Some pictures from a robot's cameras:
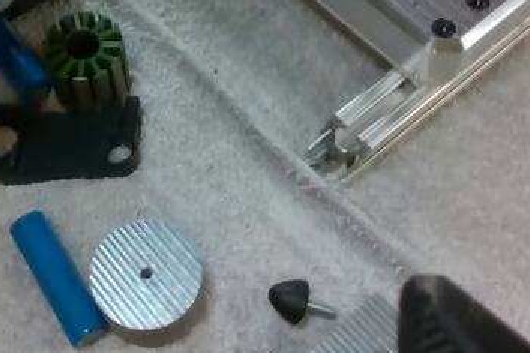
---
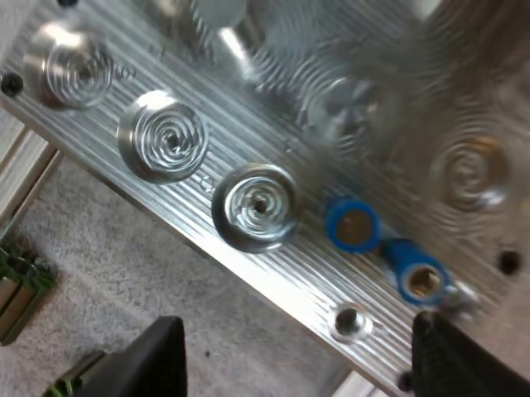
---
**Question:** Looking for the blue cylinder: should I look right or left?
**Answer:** Right

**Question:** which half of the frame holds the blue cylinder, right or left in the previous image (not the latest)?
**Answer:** Left

